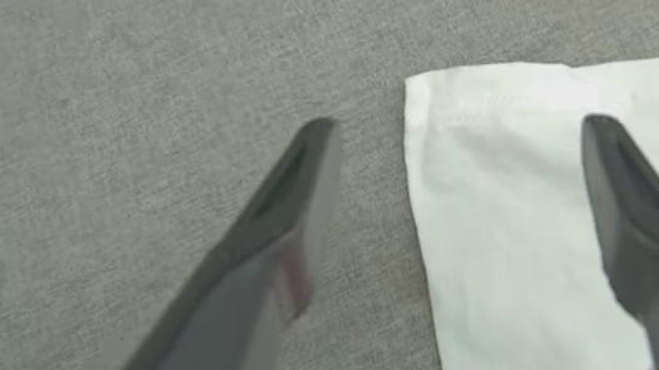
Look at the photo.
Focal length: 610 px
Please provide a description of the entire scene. A piece of white fabric lies on a grey, woven-textured surface, extending beyond the right and lower edges of the view. Two dark gripper fingers reach into the frame, one over the grey surface and the other over the white fabric.
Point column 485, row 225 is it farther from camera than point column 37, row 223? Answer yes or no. no
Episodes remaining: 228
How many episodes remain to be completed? There are 228 episodes remaining.
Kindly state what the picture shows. The picture shows two dark gripper fingers above a white cloth resting on a grey textured surface.
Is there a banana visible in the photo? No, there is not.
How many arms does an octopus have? An octopus has eight arms.
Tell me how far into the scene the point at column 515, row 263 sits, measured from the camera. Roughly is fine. 180 mm
